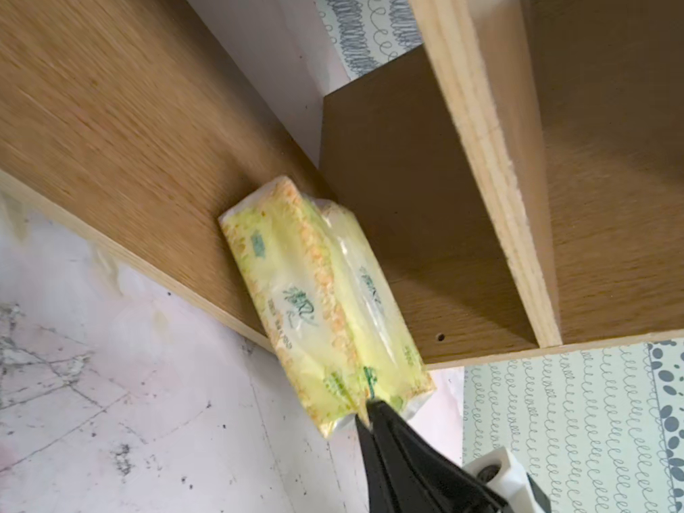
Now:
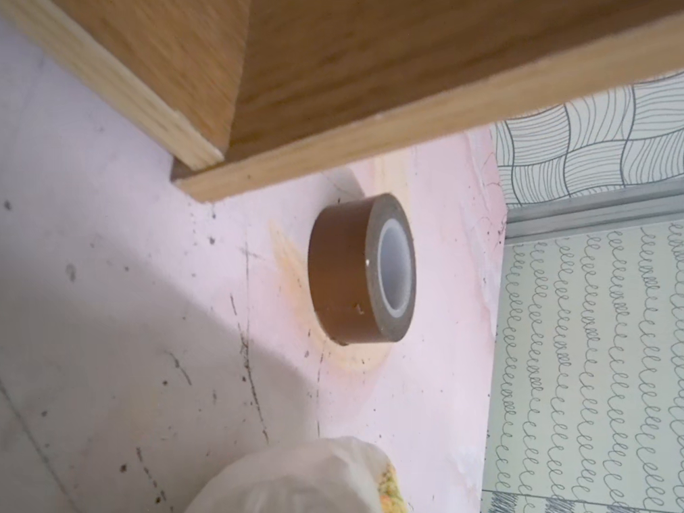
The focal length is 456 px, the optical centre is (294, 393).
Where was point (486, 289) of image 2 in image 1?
[452, 386]
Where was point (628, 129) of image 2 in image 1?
hidden
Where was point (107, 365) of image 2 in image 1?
[292, 445]
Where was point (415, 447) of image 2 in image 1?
hidden
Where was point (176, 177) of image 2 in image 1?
hidden
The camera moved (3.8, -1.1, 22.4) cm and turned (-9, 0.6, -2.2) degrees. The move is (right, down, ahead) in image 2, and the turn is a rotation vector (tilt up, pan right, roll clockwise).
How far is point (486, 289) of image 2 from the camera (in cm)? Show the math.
Match in image 1: (452, 386)
Lens distortion: small, but non-square pixels can throw off triangulation
Depth by eye ≈ 47.1 cm
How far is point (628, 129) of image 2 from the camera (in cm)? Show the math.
Match in image 1: hidden, so can't triangulate
Depth by eye ≈ 48.0 cm
